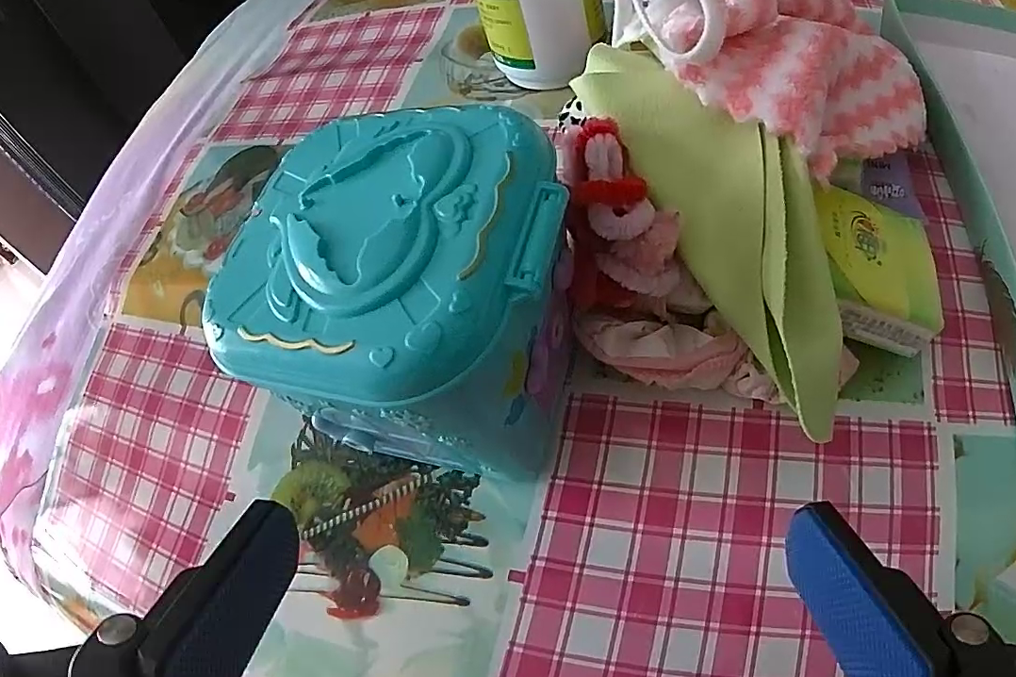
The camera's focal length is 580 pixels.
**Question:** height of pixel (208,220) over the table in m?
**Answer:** 0.017 m.

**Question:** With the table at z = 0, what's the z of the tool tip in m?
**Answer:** 0.037 m.

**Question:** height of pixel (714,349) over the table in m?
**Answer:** 0.022 m.

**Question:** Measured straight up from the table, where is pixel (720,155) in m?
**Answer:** 0.058 m.

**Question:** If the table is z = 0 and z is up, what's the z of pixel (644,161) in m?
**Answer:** 0.054 m.

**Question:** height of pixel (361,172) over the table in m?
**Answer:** 0.088 m.

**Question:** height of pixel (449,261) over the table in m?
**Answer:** 0.085 m.

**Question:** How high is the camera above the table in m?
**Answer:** 0.163 m.

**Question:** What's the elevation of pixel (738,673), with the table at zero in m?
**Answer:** 0.000 m.

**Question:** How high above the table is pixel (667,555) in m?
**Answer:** 0.000 m.

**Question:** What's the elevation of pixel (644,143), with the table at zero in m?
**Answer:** 0.056 m.

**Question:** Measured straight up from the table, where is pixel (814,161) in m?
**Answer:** 0.057 m.

